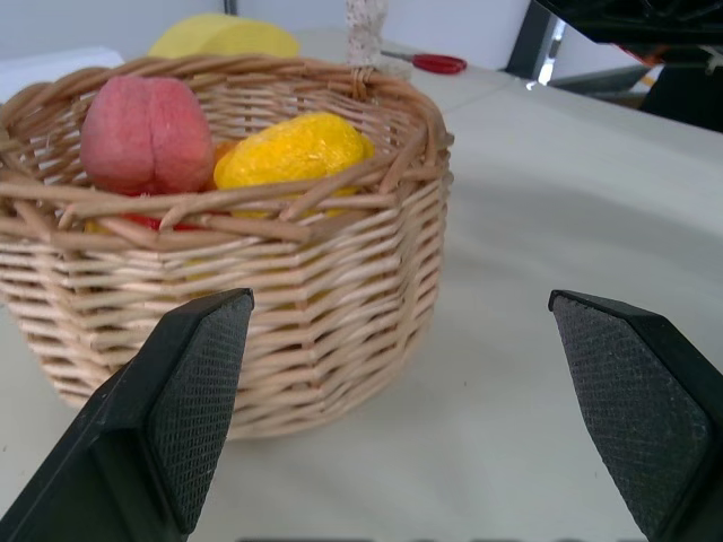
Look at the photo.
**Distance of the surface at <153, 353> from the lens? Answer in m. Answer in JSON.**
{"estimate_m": 0.069}

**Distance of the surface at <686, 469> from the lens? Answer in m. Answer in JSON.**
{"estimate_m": 0.061}

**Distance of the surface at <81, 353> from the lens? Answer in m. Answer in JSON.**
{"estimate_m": 0.157}

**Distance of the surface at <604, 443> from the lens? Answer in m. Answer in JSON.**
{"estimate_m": 0.082}

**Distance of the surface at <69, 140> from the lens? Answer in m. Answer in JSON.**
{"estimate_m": 0.215}

